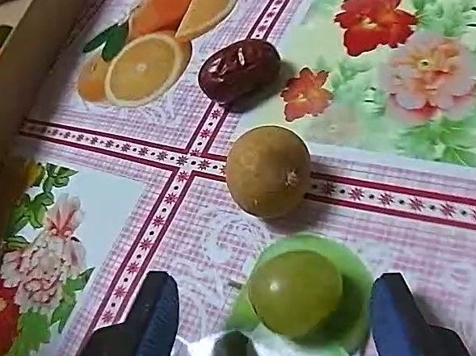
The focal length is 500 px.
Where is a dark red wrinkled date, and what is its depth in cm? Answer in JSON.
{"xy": [239, 73], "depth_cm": 17.8}
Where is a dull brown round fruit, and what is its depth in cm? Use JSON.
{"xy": [269, 170], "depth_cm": 13.9}
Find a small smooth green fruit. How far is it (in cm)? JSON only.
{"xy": [296, 293], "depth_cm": 12.0}
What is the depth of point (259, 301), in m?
0.13
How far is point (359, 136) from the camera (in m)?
0.16
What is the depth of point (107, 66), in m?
0.23
